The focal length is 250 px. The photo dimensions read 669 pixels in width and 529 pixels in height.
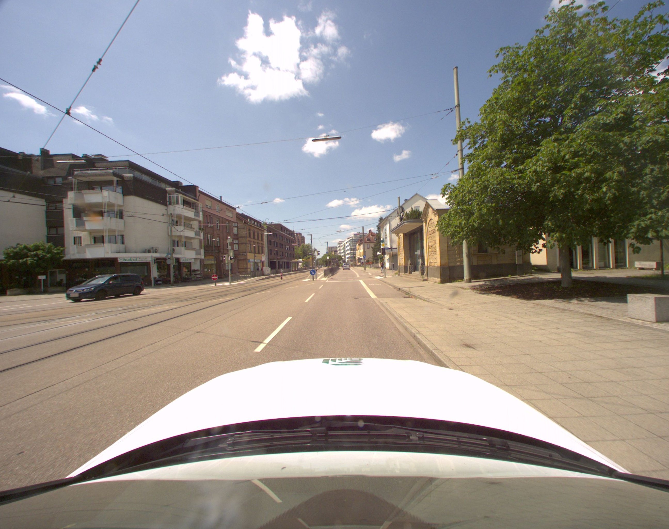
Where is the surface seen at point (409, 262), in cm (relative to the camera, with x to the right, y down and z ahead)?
(643, -8, 2270)

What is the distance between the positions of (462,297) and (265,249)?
7030 centimetres

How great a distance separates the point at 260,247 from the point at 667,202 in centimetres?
6981

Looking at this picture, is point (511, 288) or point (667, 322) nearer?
point (667, 322)

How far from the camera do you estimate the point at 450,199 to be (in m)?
9.90

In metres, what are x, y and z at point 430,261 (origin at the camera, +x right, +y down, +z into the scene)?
(6.21, -0.14, 17.08)

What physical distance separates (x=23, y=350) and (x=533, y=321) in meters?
11.0

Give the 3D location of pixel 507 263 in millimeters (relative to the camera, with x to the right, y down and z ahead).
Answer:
(10148, -4, 15126)

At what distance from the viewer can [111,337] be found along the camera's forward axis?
19.6 feet

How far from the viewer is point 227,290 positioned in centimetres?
1926

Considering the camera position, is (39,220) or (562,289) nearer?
(562,289)

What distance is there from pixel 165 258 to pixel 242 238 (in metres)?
31.0

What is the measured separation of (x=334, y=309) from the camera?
8529 millimetres

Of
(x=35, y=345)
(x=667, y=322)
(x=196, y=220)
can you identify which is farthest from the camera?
(x=196, y=220)

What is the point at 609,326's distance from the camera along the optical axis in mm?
4847

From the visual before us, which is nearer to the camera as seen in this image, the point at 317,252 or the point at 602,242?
the point at 602,242

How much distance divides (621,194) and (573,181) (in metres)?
1.43

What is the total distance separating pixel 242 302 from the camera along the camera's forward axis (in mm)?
11757

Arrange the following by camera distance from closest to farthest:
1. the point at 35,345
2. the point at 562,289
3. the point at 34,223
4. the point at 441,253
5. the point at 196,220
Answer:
the point at 35,345, the point at 562,289, the point at 441,253, the point at 34,223, the point at 196,220

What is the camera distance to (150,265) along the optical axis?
2702 centimetres

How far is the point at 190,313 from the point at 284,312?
145 inches

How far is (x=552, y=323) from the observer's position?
5.28m

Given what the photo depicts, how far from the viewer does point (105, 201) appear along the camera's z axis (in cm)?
2597
